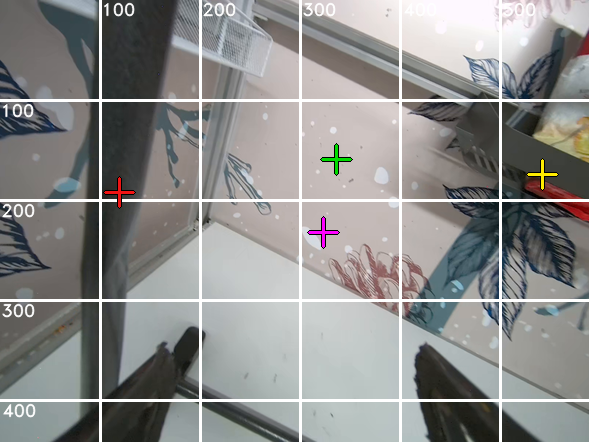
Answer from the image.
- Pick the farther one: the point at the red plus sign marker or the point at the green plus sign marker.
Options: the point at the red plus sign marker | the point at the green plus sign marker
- the point at the green plus sign marker
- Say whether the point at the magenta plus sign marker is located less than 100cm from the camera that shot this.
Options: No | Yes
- Yes
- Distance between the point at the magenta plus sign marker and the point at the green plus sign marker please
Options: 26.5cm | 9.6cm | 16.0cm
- 16.0cm
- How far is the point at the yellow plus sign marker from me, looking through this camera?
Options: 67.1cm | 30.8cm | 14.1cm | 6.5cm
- 30.8cm
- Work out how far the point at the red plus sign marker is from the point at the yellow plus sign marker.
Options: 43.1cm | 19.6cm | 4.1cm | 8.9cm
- 43.1cm
